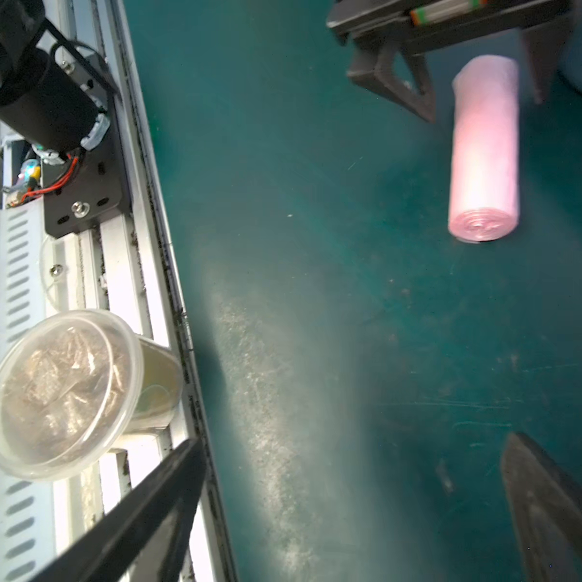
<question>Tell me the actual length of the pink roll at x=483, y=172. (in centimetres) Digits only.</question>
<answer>13.2</answer>
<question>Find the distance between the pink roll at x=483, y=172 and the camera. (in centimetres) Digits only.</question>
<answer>21.4</answer>
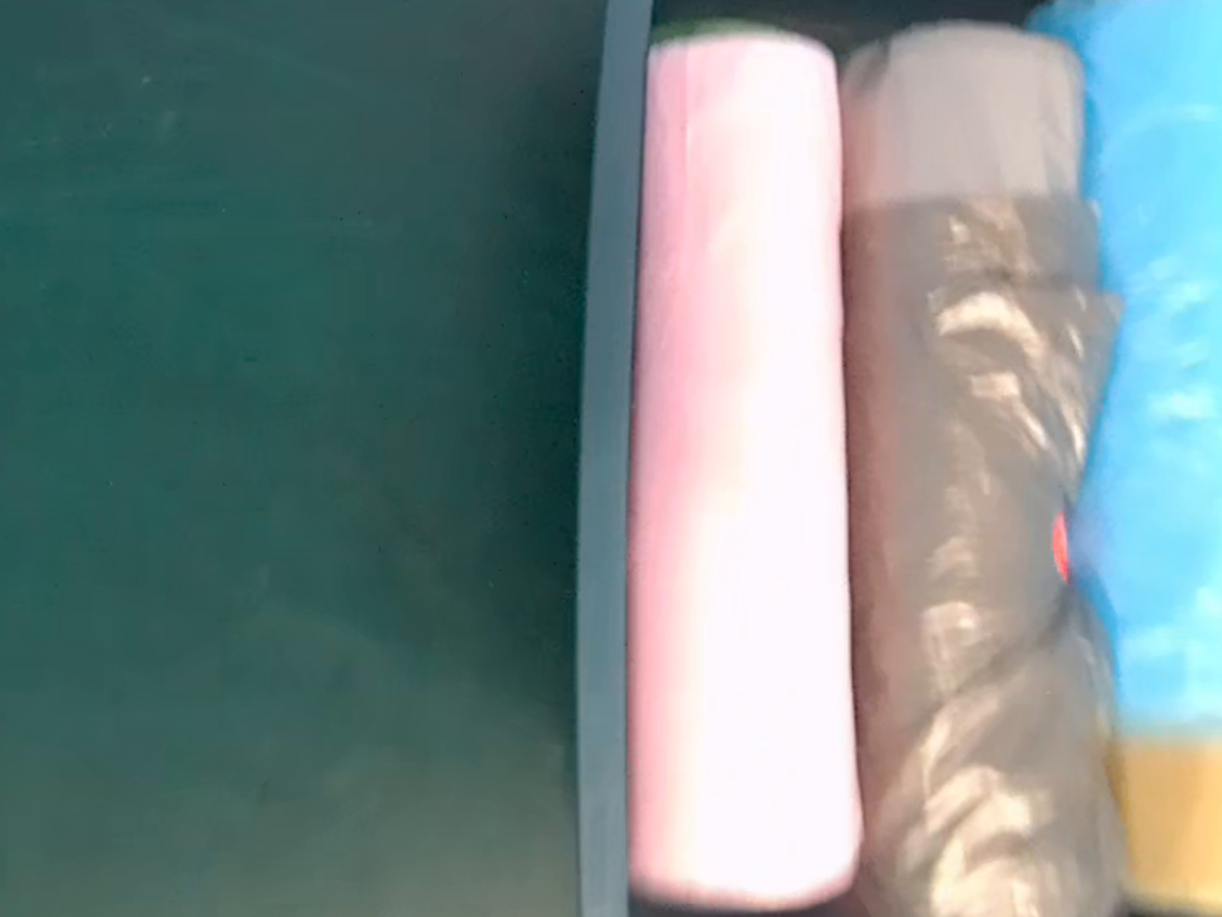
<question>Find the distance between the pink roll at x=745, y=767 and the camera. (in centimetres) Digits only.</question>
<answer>17.2</answer>
